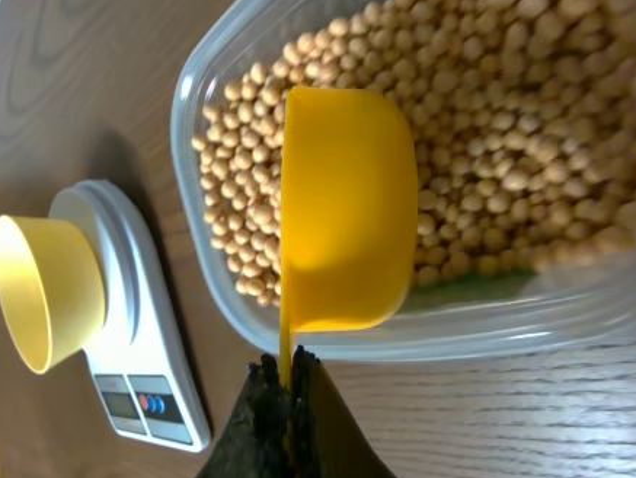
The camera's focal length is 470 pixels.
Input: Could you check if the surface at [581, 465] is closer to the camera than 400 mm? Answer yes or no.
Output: Yes
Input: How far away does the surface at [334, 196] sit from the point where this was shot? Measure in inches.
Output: 4.0
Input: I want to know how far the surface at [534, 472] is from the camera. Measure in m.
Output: 0.192
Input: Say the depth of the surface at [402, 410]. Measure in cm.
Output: 22.8
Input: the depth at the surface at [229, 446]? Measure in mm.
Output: 65
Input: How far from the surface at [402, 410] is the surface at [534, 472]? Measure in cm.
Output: 5.8
